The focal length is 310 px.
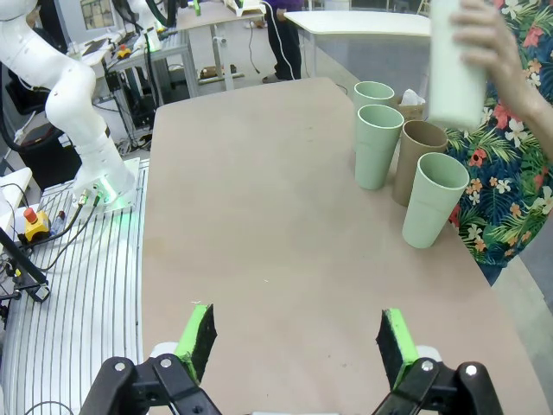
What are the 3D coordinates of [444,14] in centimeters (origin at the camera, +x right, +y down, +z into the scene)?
(16.3, -19.9, 22.4)

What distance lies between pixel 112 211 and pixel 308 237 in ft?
2.050

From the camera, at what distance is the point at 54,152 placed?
1.902m

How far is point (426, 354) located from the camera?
94 mm

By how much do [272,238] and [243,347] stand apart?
211 millimetres

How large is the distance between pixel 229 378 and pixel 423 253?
0.394m

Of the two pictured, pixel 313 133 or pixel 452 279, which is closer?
pixel 452 279

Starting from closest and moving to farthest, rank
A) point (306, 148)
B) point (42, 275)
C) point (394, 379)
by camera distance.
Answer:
point (394, 379), point (42, 275), point (306, 148)

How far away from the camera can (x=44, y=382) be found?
0.499 meters

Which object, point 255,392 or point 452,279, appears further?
point 452,279

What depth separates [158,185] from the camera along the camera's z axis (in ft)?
2.265

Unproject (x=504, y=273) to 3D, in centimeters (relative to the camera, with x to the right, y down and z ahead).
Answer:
(132.9, 32.2, 145.4)

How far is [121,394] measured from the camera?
75 mm

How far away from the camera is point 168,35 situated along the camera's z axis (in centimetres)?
235.3

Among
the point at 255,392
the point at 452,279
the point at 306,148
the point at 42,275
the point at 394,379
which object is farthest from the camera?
the point at 306,148

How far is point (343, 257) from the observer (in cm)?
53.0

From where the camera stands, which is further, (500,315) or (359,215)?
(359,215)

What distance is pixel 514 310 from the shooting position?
130.0 centimetres

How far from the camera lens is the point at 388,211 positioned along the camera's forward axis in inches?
23.33

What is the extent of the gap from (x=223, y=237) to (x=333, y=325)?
10.21 inches

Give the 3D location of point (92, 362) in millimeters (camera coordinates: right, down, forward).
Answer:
(-405, 316, 544)

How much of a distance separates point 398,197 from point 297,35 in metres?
2.105

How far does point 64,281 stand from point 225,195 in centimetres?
51.4
